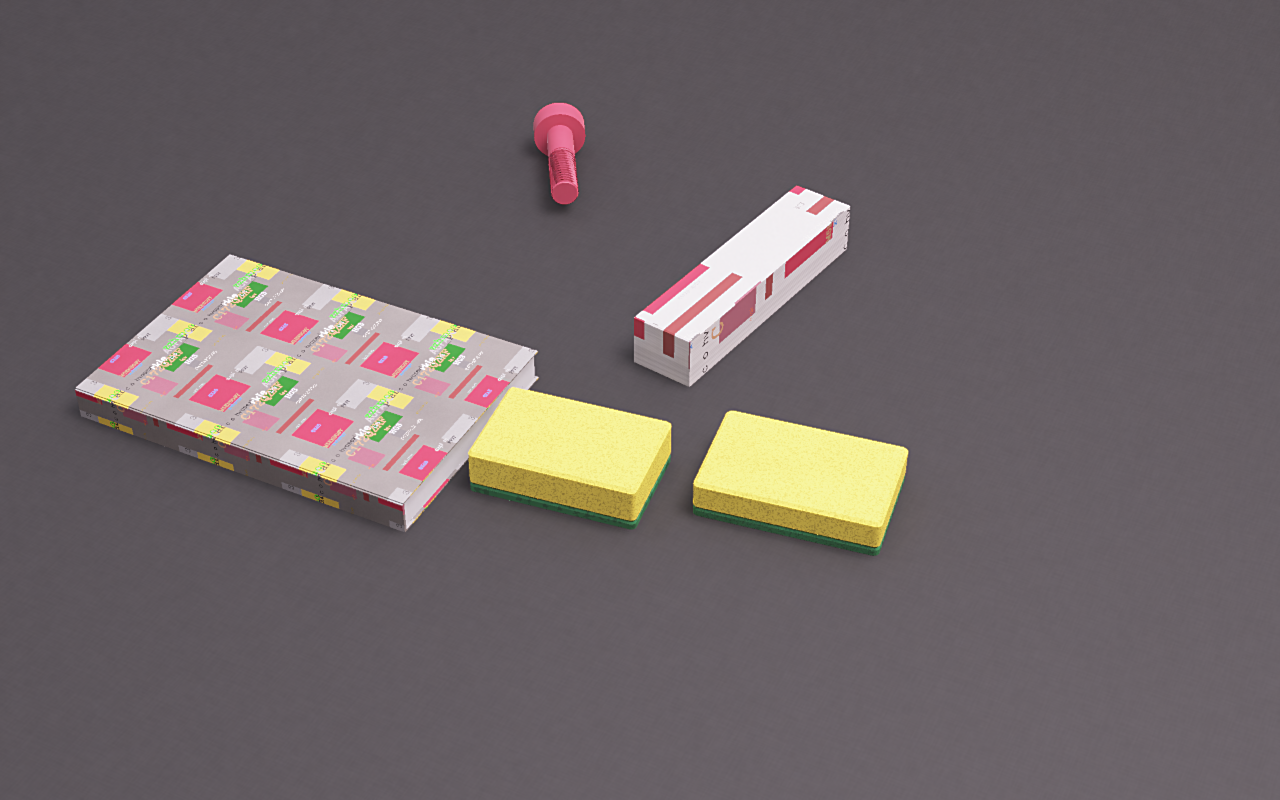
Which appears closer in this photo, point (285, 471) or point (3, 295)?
point (285, 471)

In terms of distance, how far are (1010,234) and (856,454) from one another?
0.30 m

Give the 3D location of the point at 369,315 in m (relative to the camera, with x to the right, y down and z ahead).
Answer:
(-0.176, -0.055, 1.269)

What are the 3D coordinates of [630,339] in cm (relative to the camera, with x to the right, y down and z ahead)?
(-0.6, -4.0, 128.7)

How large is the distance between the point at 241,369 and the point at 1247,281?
68.1cm

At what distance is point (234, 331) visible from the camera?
1.25m

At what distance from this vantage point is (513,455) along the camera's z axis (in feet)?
3.77

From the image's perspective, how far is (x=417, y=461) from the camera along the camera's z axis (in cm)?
115.7

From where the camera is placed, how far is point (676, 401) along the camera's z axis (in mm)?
1237

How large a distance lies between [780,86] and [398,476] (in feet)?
1.82

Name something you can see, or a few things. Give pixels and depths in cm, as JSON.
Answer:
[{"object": "sponge", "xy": [570, 457], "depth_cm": 114.7}, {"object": "book", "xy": [309, 389], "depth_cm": 120.9}]

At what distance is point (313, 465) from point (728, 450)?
9.69 inches

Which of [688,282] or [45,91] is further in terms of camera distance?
[45,91]

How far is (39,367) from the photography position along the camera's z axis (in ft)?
4.14

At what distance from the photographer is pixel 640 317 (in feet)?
4.08

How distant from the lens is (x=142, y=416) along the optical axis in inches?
46.98

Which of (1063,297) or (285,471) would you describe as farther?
(1063,297)

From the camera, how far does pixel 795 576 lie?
3.657 feet
